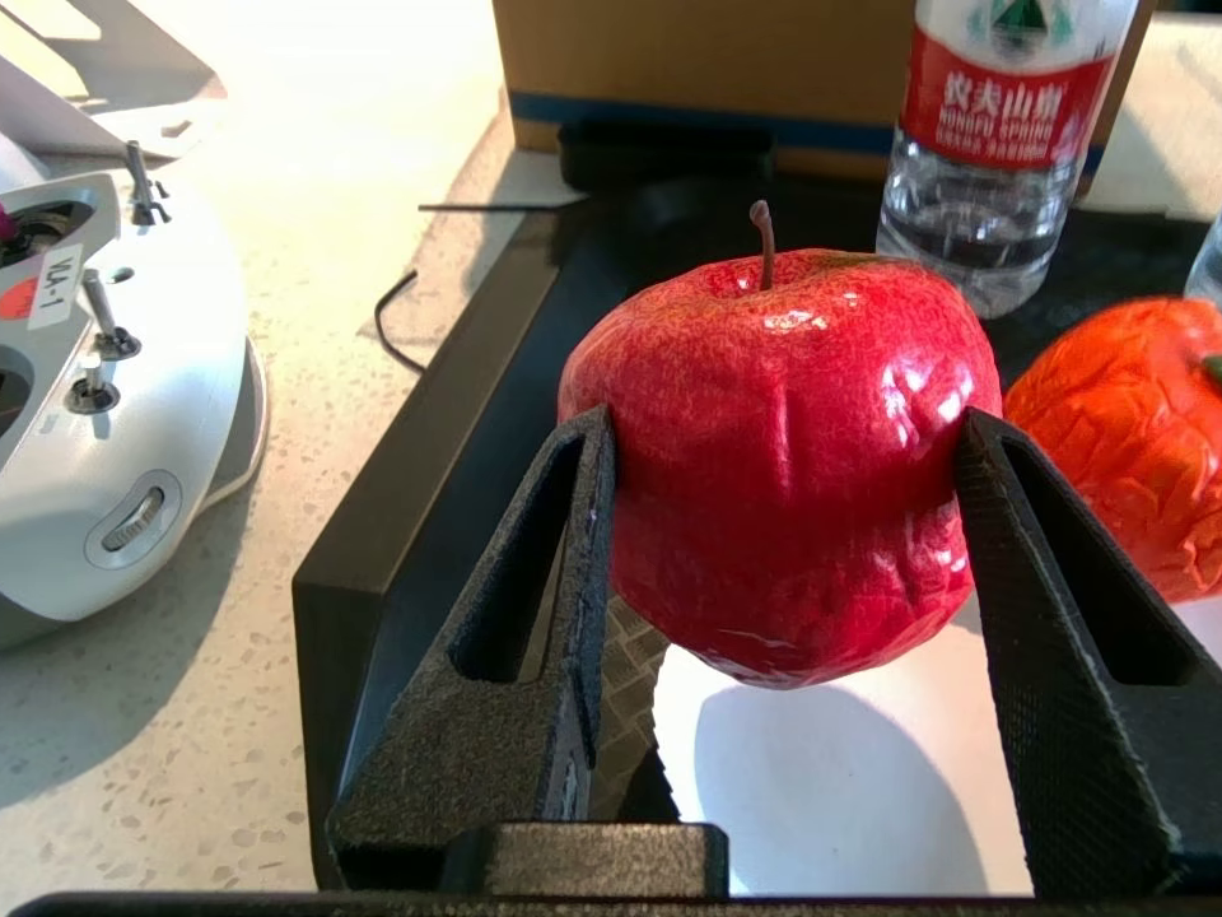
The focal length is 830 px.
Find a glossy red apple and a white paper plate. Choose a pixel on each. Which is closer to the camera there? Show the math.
Glossy red apple: at (794, 534), depth ≈ 9.9 cm
White paper plate: at (844, 766), depth ≈ 18.8 cm
Depths: 9.9 < 18.8
Closer: glossy red apple
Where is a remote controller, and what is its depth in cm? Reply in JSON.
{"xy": [43, 381], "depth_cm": 20.1}
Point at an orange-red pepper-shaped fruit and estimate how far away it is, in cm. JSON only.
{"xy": [1174, 441], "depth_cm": 18.3}
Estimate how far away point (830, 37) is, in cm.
34.0
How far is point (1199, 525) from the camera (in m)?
0.184
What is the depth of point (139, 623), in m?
0.223
